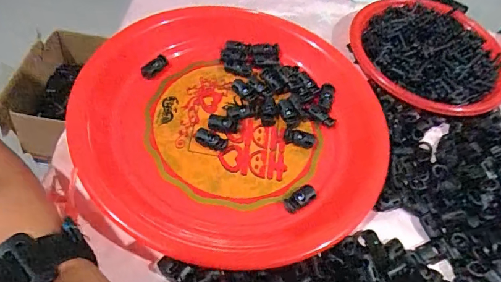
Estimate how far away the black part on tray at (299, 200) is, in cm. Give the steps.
Edges: (285, 209), (314, 188)
Physical size ≈ 2.8 cm
Size in the image = √((314 - 285)² + (209 - 188)²) = 36 px
Focal length ≈ 400 px
Depth = focal length · physical size / size in the image = 400 · 2.8 / 36 = 31.1 cm
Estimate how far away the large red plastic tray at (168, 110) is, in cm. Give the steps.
Edges: (65, 137), (389, 137)
Physical size ≈ 28.1 cm
Size in the image = 389 - 65 = 324 px
Depth = focal length · physical size / size in the image = 400 · 28.1 / 324 = 34.7 cm
